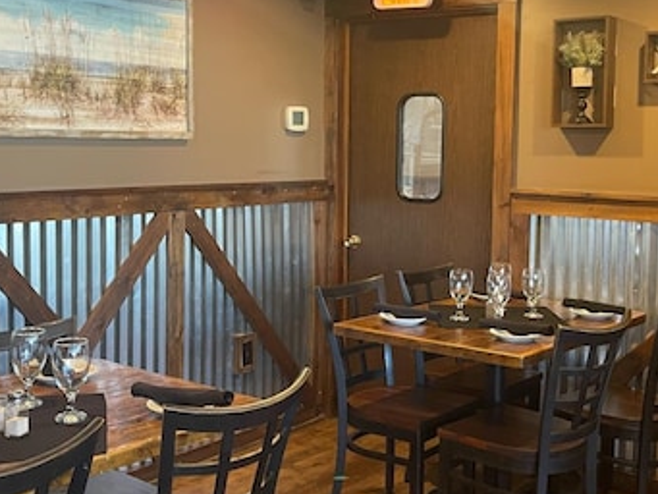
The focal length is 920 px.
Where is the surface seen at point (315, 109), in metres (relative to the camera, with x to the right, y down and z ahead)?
(-0.08, -0.79, 5.25)

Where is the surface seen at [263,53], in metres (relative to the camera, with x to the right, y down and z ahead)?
(-0.35, -1.04, 4.90)

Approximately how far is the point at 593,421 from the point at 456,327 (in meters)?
0.69

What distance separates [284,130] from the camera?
5067 mm

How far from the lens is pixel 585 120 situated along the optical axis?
4.29 m

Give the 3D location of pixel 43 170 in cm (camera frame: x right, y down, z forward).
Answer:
(-120, -32, 391)

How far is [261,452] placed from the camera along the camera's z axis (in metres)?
2.40

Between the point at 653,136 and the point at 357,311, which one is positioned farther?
the point at 357,311

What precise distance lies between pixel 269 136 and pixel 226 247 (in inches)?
26.2

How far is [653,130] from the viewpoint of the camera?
4186 millimetres

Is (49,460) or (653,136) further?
(653,136)

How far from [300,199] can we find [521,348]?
2.01 meters

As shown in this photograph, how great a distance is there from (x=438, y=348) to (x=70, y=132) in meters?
1.82

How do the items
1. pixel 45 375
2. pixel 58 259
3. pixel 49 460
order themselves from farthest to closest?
pixel 58 259 > pixel 45 375 > pixel 49 460

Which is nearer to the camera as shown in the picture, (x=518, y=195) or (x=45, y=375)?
(x=45, y=375)

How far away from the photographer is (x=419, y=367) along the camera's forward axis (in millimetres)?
4248

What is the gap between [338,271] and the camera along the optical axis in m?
5.46

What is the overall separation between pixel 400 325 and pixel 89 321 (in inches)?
54.3

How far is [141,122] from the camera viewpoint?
169 inches

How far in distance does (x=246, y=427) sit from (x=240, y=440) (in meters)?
2.68

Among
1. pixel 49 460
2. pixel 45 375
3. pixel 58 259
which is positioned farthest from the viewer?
pixel 58 259

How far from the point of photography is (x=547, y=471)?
3.37 meters

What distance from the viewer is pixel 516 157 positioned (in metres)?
4.63
